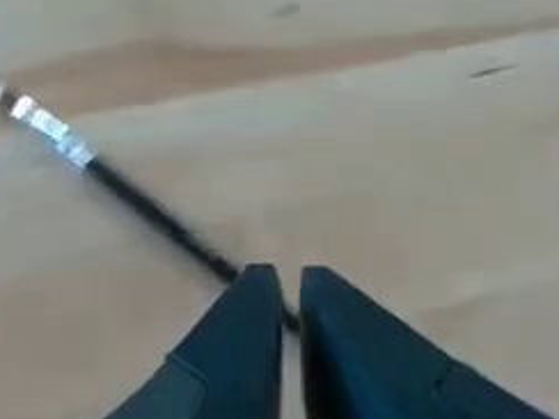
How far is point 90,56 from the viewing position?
0.799 ft

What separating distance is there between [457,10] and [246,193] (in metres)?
0.111

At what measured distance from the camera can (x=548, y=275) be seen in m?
0.260

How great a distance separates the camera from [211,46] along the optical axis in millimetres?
254

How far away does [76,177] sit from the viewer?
0.232 metres

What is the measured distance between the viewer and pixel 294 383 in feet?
0.755

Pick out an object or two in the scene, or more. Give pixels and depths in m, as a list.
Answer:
- thin brush [147, 204]: 0.235 m

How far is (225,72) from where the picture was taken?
0.253 m

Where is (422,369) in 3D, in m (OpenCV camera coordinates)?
(0.014, 0.016, 0.075)

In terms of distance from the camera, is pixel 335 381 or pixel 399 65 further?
pixel 399 65

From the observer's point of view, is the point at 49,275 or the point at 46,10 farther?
the point at 46,10

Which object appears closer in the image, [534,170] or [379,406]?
[379,406]

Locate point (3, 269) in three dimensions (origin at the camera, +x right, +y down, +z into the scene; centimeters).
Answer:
(-8.3, 1.8, 22.0)

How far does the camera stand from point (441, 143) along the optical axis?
26.4 centimetres

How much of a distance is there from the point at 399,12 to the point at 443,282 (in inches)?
3.95

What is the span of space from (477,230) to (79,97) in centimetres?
14.1

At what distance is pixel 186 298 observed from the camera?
0.754ft

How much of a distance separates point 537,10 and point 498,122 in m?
0.053
